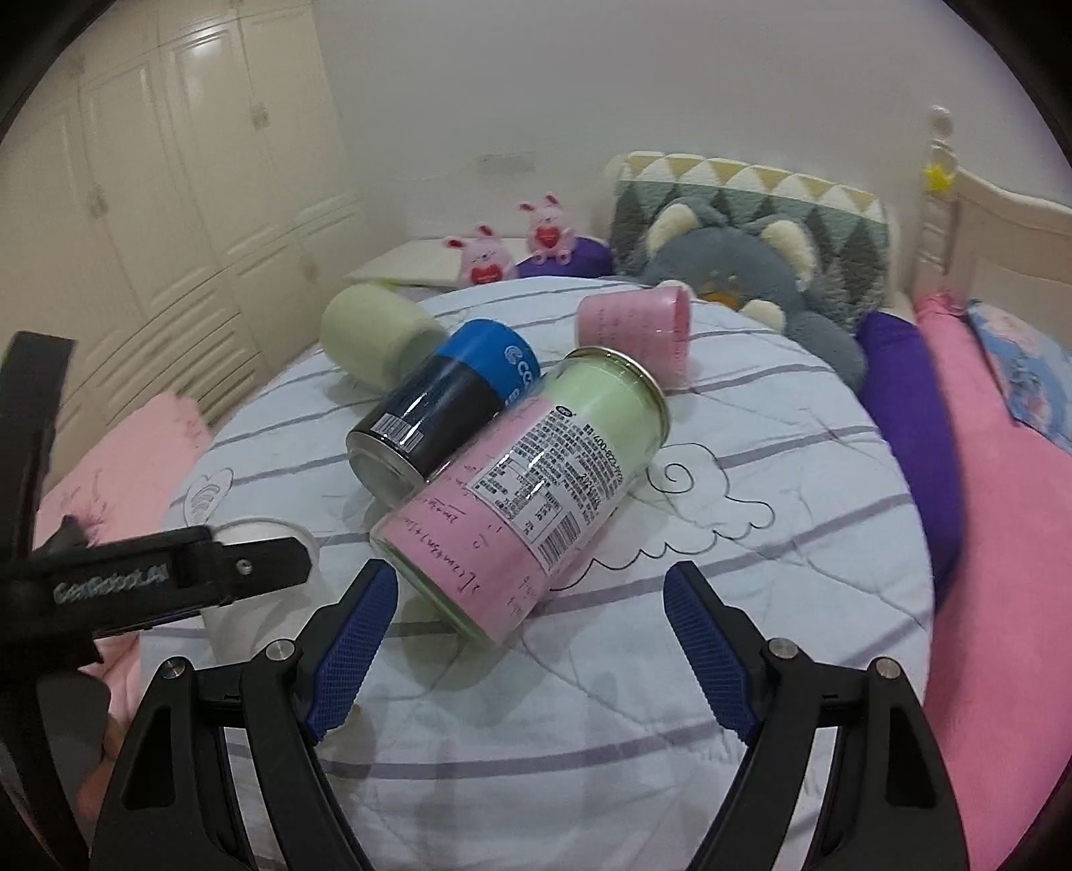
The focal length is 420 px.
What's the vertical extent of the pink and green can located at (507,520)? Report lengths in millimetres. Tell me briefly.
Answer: It's 62 millimetres tall.
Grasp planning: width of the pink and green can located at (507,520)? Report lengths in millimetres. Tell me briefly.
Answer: Probably around 59 millimetres.
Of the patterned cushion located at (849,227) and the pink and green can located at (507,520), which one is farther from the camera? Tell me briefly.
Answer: The more distant is the patterned cushion.
